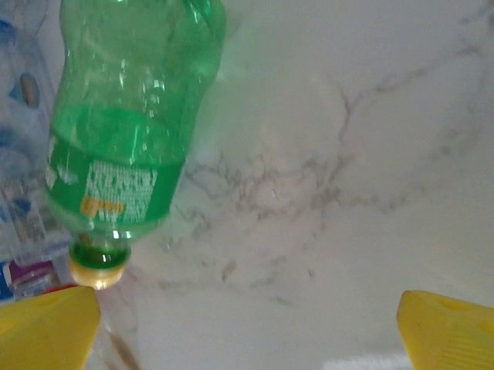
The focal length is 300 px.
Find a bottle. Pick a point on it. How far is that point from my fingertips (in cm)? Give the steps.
Where the fingertips would meet: at (248, 304), depth: about 9.3 cm
Bottle: at (143, 58), depth: about 10.5 cm
Forward = object depth - fingertip depth = 10.5 - 9.3 = 1.2 cm
Right of the fingertips: about -3.7 cm
Down from the fingertips: about -8.1 cm
Total distance = sqrt(forward^2 + right^2 + down^2) = sqrt(1.2^2 + (-3.7)^2 + (-8.1)^2) = 9.0 cm
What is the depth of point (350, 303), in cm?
13.1
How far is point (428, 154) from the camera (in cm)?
10.5
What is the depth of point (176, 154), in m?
0.129
